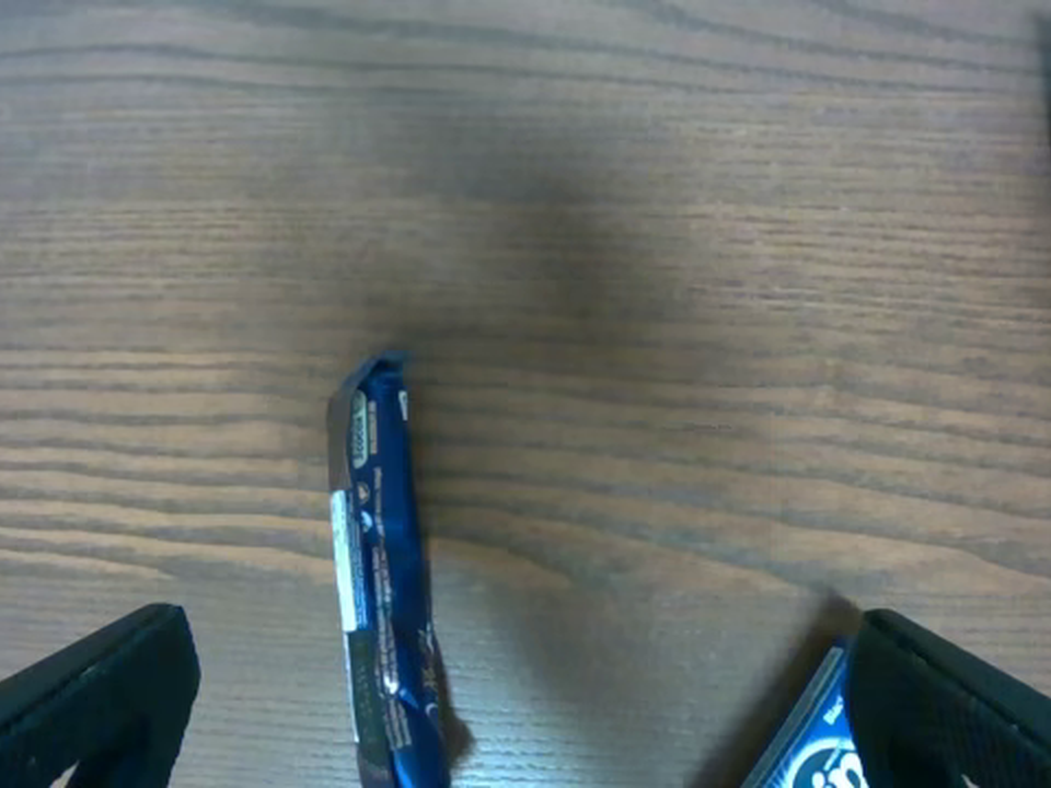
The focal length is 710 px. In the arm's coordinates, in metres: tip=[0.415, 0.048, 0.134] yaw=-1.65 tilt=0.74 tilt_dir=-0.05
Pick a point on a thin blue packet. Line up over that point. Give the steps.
Thin blue packet: at (379, 550)
Where the gripper would land: (517, 621)
Gap right in the image ≈ -0.042 m
Gap up in the image ≈ 0.020 m
Image right, in the arm's axes = (cos(yaw), sin(yaw)) = (cos(-1.65), sin(-1.65)) = (-0.079, -0.997)
Image up, in the arm's axes = (-sin(yaw), cos(yaw)) = (0.997, -0.079)
Move = gap right × image right + gap up × image up = -0.042 × (-0.079, -0.997) + 0.020 × (0.997, -0.079) = (0.023, 0.040) m
Goal = tip + move = (0.415, 0.048) + (0.023, 0.040) = (0.438, 0.088) m
Distance to move = √(0.023² + 0.040²) = 0.046 m
Lined up before moving (within 0.02 m)? 0.046 ≥ 0.02, so no
